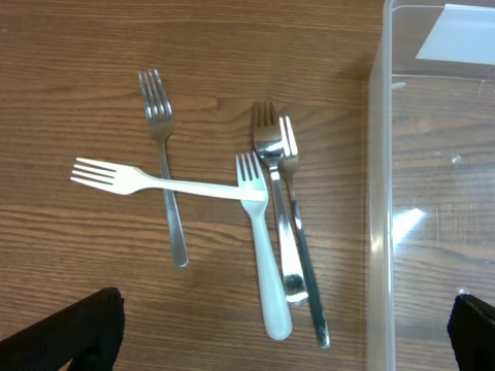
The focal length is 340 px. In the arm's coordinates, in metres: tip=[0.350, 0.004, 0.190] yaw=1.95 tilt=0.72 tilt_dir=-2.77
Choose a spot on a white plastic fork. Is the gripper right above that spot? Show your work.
White plastic fork: at (121, 179)
Where the gripper would land: (285, 285)
Gap right in the image ≈ -0.152 m
Gap up in the image ≈ 0.091 m
Image right, in the arm's axes = (cos(yaw), sin(yaw)) = (cos(1.95), sin(1.95)) = (-0.370, 0.929)
Image up, in the arm's axes = (-sin(yaw), cos(yaw)) = (-0.929, -0.370)
Move = gap right · image right + gap up · image up = -0.152 · (-0.370, 0.929) + 0.091 · (-0.929, -0.370) = (-0.028, -0.175) m
Goal = tip + move = (0.350, 0.004) + (-0.028, -0.175) = (0.322, -0.171) m
Distance to move = √((-0.028)² + (-0.175)²) = 0.177 m
Lined up (within 0.02 m)? 0.177 ≥ 0.02, so no
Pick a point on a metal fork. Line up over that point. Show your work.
Metal fork: at (268, 140)
Where the gripper would land: (285, 285)
Gap right in the image ≈ -0.018 m
Gap up in the image ≈ 0.128 m
Image right, in the arm's axes = (cos(yaw), sin(yaw)) = (cos(1.95), sin(1.95)) = (-0.370, 0.929)
Image up, in the arm's axes = (-sin(yaw), cos(yaw)) = (-0.929, -0.370)
Move = gap right · image right + gap up · image up = -0.018 · (-0.370, 0.929) + 0.128 · (-0.929, -0.370) = (-0.112, -0.064) m
Goal = tip + move = (0.350, 0.004) + (-0.112, -0.064) = (0.238, -0.060) m
Distance to move = √((-0.112)² + (-0.064)²) = 0.129 m
Lined up to begin with (within 0.02 m)? 0.129 ≥ 0.02, so no
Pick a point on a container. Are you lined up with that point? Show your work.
Container: at (492, 106)
Where the gripper would land: (285, 285)
Gap right in the image ≈ 0.201 m
Gap up in the image ≈ 0.171 m
Image right, in the arm's axes = (cos(yaw), sin(yaw)) = (cos(1.95), sin(1.95)) = (-0.370, 0.929)
Image up, in the arm's axes = (-sin(yaw), cos(yaw)) = (-0.929, -0.370)
Move = gap right · image right + gap up · image up = 0.201 · (-0.370, 0.929) + 0.171 · (-0.929, -0.370) = (-0.233, 0.123) m
Goal = tip + move = (0.350, 0.004) + (-0.233, 0.123) = (0.117, 0.127) m
Distance to move = √((-0.233)² + 0.123²) = 0.263 m
Lined up (within 0.02 m)? 0.263 ≥ 0.02, so no
